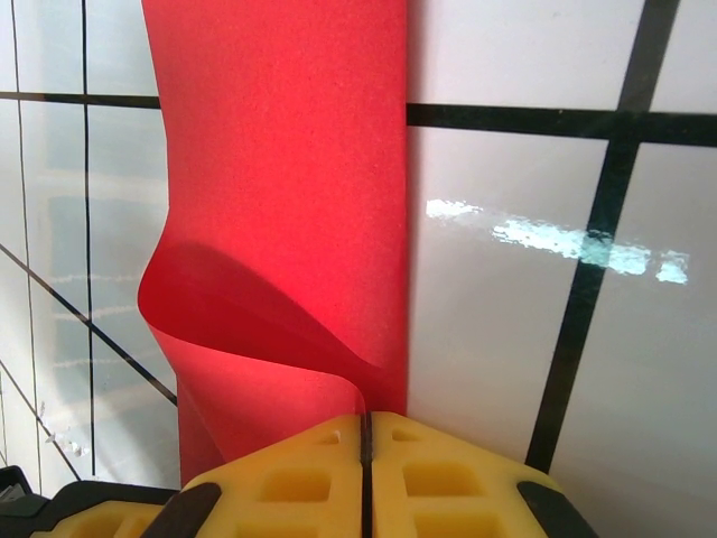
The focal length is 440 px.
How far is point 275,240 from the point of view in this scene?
0.344 feet

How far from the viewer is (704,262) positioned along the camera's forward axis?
56mm

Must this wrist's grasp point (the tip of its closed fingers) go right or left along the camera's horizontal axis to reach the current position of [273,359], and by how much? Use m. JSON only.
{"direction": "left", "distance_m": 0.023}

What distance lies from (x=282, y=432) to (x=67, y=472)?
8.80 inches

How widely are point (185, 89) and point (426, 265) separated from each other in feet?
0.28

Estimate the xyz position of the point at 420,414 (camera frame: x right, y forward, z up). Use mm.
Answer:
(12, 88, -28)

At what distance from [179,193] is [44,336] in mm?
196

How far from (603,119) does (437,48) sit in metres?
0.03

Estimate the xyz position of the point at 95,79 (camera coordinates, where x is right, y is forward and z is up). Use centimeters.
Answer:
(-10.3, 17.2, 7.6)

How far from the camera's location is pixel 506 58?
6.9 cm

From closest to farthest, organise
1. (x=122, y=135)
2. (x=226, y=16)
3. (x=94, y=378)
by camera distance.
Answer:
(x=226, y=16) → (x=122, y=135) → (x=94, y=378)

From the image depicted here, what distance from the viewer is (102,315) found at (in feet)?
0.64

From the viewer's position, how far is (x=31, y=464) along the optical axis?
0.32m

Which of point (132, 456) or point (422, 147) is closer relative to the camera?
point (422, 147)

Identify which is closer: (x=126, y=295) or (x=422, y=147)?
(x=422, y=147)

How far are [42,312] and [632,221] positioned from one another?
0.977ft

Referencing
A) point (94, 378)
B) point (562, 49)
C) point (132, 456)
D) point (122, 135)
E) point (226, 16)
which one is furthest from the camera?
point (94, 378)

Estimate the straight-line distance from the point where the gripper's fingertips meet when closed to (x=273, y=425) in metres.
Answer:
0.03

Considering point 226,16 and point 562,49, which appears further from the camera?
point 226,16

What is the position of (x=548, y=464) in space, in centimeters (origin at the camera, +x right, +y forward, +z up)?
(3.1, 7.2, -3.1)

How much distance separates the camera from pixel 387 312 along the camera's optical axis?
8.8cm

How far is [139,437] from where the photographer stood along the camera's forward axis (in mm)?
182

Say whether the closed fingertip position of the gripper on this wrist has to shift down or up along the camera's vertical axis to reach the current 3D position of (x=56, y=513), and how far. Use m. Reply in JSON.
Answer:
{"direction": "down", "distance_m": 0.029}

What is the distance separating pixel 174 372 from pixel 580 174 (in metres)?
0.13

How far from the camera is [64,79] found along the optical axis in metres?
0.19

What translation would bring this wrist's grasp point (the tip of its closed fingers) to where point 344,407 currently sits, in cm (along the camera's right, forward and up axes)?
(-0.5, 0.4, 0.5)

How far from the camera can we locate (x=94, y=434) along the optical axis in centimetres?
21.9
